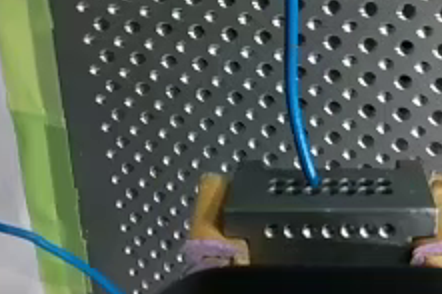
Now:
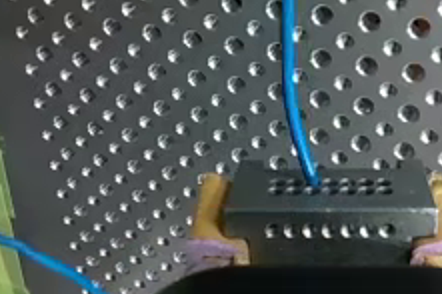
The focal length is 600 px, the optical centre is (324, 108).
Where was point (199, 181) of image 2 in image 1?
hidden
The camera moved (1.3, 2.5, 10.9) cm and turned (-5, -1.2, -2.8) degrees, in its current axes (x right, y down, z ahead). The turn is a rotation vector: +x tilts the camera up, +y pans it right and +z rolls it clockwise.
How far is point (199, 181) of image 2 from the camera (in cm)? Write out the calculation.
Same point in image 1: hidden, so can't triangulate
Estimated depth ≈ 31.5 cm
